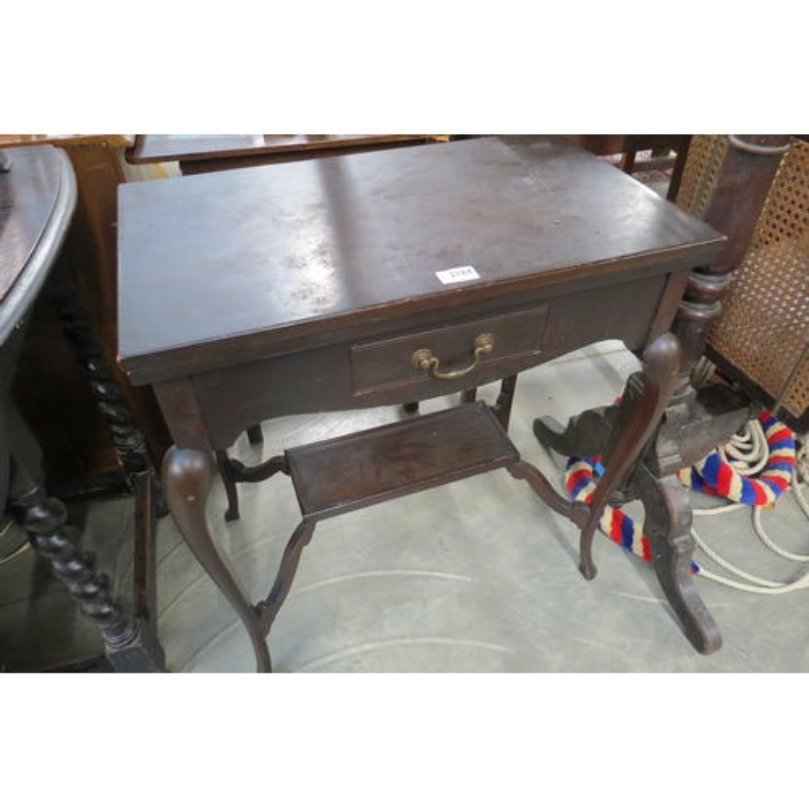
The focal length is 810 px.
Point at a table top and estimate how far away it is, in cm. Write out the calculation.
Pixel: (376, 238)
Endpoints: (123, 272), (711, 228)
Apparent span = √((711 - 123)² + (272 - 228)²) = 590 px
Physical span ≈ 65.4 cm
Distance = focal length · physical span / apparent span = 810 · 65.4 / 590 = 89.8 cm
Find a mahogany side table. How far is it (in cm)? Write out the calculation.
Pixel: (402, 326)
Endpoints: (120, 335), (712, 306)
Apparent span = √((712 - 120)² + (335 - 306)²) = 593 px
Physical span ≈ 65.4 cm
Distance = focal length · physical span / apparent span = 810 · 65.4 / 593 = 89.3 cm
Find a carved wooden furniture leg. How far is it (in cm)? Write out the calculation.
Pixel: (75, 560)
Endpoints: (7, 411), (143, 670)
Apparent span = √((143 - 7)² + (670 - 411)²) = 293 px
Physical span ≈ 35.2 cm
Distance = focal length · physical span / apparent span = 810 · 35.2 / 293 = 97.3 cm
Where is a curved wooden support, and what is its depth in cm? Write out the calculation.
Pixel: (635, 432)
Endpoints: (580, 568), (673, 335)
Apparent span = √((673 - 580)² + (568 - 335)²) = 251 px
Physical span ≈ 32.0 cm
Distance = focal length · physical span / apparent span = 810 · 32.0 / 251 = 103.3 cm
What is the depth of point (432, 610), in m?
1.283
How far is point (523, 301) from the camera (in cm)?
86.1
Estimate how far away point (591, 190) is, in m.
0.978
